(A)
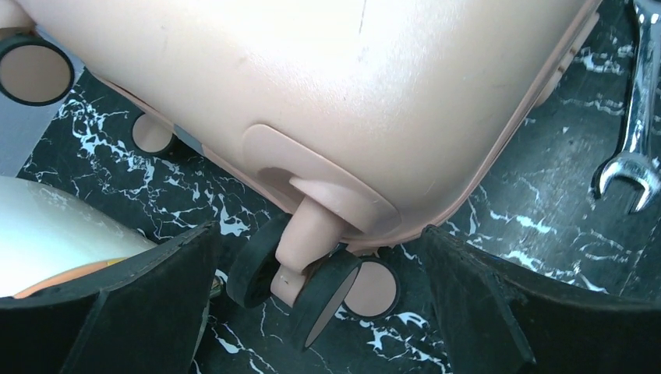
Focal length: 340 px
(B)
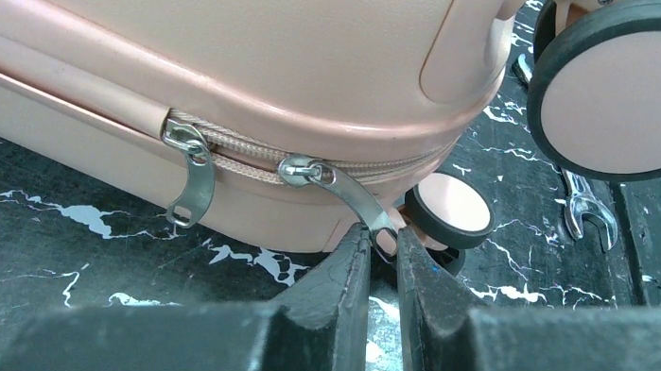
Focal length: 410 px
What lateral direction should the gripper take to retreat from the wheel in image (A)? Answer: right
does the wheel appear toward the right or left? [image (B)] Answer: right
